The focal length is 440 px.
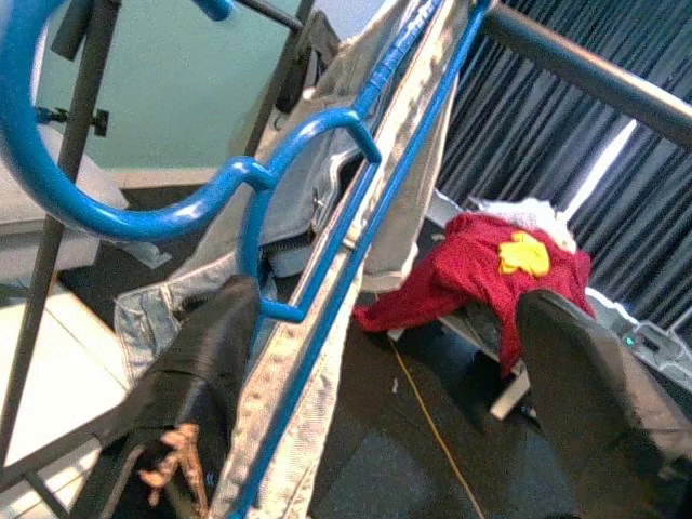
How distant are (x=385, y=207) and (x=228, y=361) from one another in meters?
0.13

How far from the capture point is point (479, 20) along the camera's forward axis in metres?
0.25

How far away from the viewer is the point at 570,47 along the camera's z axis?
0.837 ft

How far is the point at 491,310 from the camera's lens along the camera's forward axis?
54.89 inches

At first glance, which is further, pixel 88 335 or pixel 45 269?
pixel 88 335

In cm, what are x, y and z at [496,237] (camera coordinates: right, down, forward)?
(51.9, -6.4, 150.5)

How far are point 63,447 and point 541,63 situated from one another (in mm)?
830

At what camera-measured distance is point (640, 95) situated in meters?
0.24

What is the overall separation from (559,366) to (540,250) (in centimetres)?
153.5

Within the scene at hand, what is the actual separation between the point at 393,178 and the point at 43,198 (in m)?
0.14

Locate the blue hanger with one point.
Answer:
[338, 237]

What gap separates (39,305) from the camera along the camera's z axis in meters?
0.52

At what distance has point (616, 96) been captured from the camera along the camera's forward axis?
0.25 meters

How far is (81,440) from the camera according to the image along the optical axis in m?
0.72

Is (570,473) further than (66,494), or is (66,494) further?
(66,494)

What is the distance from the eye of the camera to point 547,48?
0.839 feet

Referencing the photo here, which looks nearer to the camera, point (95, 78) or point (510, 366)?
point (95, 78)

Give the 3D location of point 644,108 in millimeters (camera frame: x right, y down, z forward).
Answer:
(168, -83, 245)
